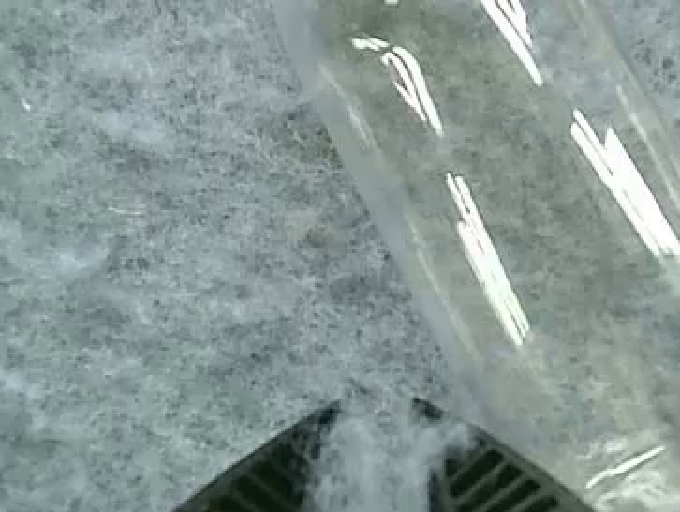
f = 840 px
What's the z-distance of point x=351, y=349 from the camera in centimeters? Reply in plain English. It's about 14 cm away.
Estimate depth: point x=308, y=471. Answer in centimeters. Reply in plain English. Depth: 11 cm.
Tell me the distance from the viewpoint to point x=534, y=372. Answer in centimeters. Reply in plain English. The depth is 13 cm.
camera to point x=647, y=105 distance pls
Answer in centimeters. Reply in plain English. I'd say 14 cm.
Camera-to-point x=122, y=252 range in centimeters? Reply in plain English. It's 15 cm away.
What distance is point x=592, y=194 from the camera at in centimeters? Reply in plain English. Its depth is about 14 cm.
